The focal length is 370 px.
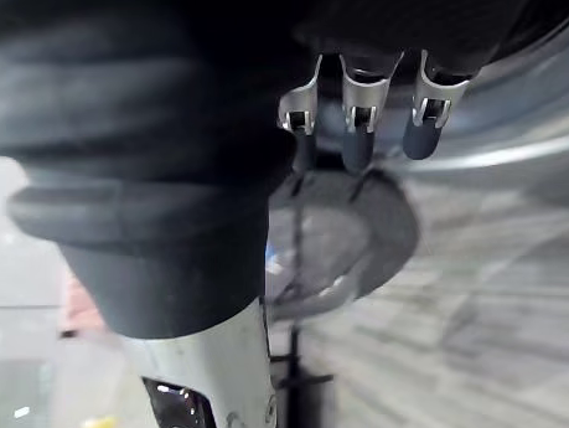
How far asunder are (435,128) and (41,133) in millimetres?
127

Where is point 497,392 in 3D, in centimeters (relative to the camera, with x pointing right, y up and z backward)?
(44.2, -37.0, -72.3)

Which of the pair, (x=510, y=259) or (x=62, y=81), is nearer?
(x=62, y=81)

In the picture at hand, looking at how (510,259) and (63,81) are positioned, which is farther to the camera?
(510,259)

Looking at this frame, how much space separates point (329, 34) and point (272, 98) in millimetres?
11

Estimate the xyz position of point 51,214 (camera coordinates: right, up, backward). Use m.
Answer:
(-0.029, 0.000, -0.050)

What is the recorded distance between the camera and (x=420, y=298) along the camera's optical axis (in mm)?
979

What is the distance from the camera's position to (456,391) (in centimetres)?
83.3

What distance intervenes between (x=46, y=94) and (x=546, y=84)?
418 millimetres

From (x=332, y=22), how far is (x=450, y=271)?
3.049 ft

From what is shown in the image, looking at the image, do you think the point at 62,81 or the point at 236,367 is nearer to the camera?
the point at 62,81

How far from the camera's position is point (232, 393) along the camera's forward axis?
6.7cm

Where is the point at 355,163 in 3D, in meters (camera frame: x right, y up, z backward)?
(0.032, 0.023, -0.170)

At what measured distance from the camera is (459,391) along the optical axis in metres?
0.824

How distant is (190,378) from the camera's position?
0.062 m

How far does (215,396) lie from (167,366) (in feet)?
0.034

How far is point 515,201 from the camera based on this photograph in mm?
714

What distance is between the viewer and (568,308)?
598 mm

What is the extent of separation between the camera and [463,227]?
84.4 centimetres

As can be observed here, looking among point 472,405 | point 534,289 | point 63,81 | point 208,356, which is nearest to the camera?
point 63,81

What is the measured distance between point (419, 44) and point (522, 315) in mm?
797

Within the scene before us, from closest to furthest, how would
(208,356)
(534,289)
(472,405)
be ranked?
(208,356)
(534,289)
(472,405)

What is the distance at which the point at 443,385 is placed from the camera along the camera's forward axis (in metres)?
0.877
